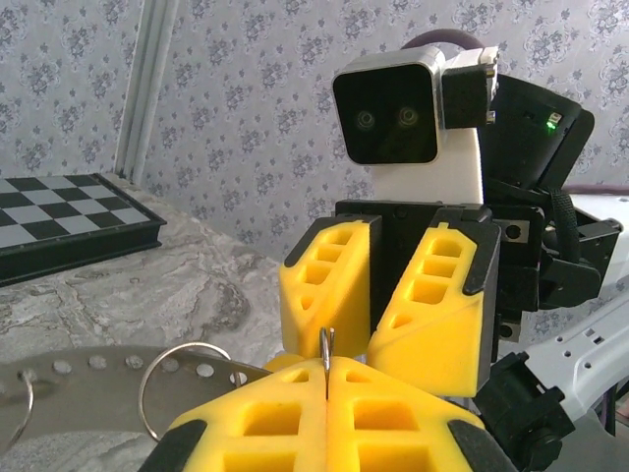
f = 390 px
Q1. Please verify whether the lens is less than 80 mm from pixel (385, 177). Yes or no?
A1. no

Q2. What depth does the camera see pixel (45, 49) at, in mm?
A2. ~582 mm

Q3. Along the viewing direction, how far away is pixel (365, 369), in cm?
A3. ~8.2 cm

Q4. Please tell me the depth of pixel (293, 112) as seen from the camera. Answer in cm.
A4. ~71.6 cm

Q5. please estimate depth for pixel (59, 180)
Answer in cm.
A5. ~59.1 cm

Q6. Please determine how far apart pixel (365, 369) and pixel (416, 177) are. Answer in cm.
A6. ~11.4 cm

